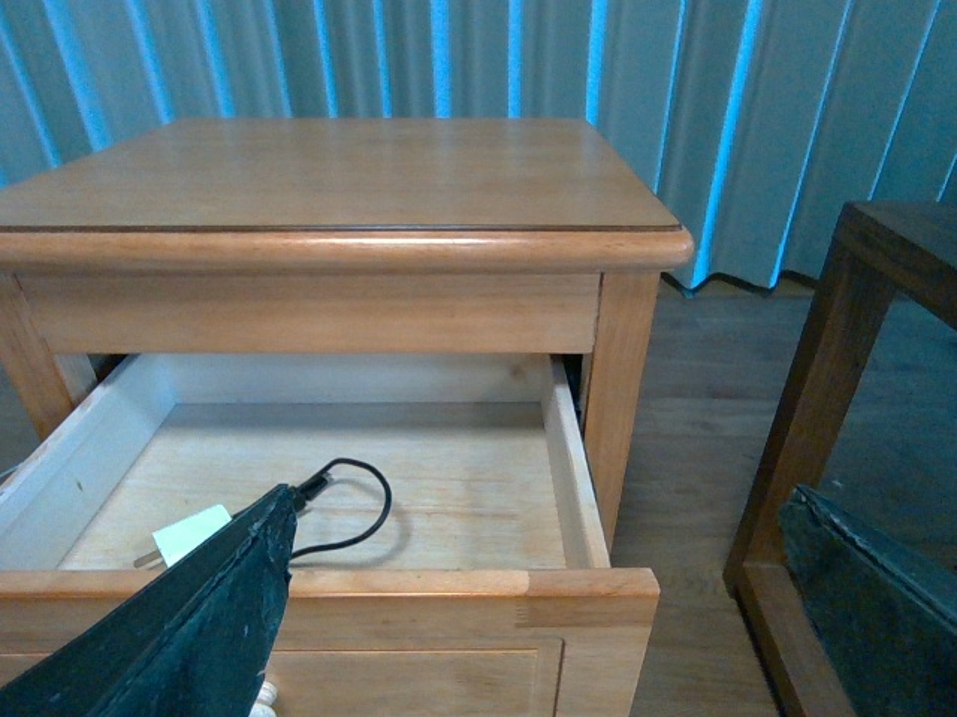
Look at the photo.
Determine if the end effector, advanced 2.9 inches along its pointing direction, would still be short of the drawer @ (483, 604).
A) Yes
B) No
A)
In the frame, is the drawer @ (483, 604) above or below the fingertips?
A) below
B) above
A)
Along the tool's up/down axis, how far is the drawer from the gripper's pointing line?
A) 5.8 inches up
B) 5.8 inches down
B)
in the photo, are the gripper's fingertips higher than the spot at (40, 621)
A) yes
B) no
A)
